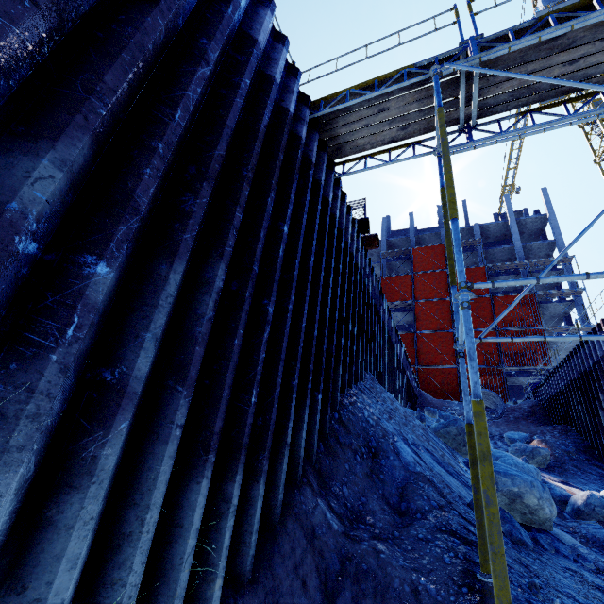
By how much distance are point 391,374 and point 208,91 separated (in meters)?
11.7

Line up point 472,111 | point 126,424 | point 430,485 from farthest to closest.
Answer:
point 472,111 > point 430,485 > point 126,424

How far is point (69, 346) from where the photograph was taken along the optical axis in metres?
1.73

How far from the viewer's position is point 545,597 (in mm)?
3297

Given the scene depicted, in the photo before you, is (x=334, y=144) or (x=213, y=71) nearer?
(x=213, y=71)

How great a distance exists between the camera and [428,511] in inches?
171

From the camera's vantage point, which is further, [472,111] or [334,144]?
[334,144]

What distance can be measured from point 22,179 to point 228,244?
1.71m

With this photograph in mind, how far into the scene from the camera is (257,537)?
3219 millimetres

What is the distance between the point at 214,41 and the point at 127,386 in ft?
11.6

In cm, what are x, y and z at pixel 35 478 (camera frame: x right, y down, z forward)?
(-146, 97, 166)

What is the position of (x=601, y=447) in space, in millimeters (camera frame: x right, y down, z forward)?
(12596, 6129, 12695)

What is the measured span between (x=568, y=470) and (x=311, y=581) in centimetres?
1414

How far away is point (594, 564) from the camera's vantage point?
14.8 ft

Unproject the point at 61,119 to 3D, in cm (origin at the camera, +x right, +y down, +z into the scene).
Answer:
(-145, -110, 182)

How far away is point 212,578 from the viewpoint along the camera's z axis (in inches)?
104

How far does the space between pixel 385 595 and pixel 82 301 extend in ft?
13.0

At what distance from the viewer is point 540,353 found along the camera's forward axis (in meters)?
29.0

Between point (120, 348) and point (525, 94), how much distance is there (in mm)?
7364

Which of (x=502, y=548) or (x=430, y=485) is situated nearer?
(x=502, y=548)

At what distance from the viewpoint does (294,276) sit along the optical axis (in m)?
4.58

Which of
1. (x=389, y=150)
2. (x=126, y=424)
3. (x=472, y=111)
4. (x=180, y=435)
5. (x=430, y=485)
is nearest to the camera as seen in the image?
(x=126, y=424)

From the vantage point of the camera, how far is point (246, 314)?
132 inches
